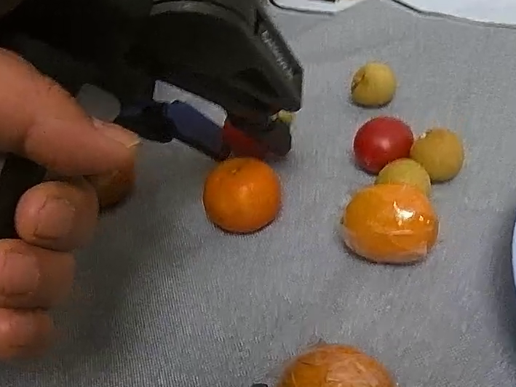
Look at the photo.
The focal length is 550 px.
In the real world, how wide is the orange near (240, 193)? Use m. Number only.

0.038

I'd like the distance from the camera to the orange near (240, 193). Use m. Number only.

0.254

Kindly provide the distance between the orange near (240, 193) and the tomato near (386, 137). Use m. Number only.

0.079

